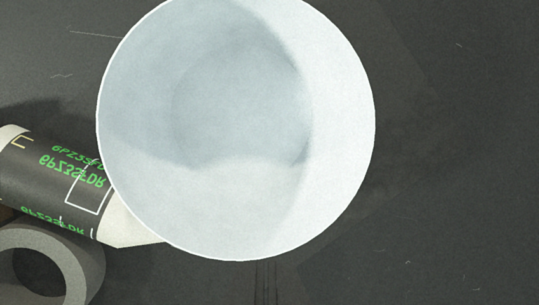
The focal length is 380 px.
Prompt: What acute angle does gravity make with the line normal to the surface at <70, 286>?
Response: around 0 degrees

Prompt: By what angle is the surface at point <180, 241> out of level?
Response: around 89 degrees

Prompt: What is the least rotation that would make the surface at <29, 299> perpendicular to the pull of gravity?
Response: around 90 degrees

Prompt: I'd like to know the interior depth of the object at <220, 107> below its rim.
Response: around 124 mm

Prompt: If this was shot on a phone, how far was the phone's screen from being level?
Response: around 10 degrees

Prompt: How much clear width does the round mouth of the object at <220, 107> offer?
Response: around 181 mm

